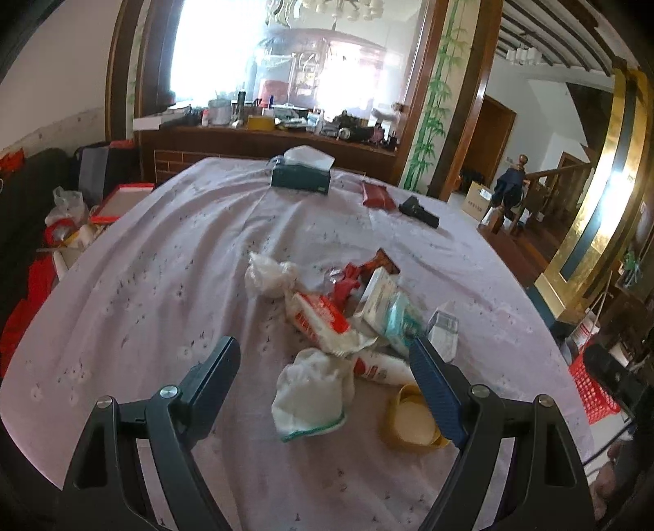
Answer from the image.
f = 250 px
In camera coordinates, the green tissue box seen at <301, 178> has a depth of 584mm.
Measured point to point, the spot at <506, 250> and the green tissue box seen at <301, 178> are 2764mm apart.
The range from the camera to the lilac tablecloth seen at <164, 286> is 278mm.
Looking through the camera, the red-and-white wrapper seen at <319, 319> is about 247mm away.
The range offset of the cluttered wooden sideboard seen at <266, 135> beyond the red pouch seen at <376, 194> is 167mm.
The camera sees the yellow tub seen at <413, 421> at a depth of 211mm.
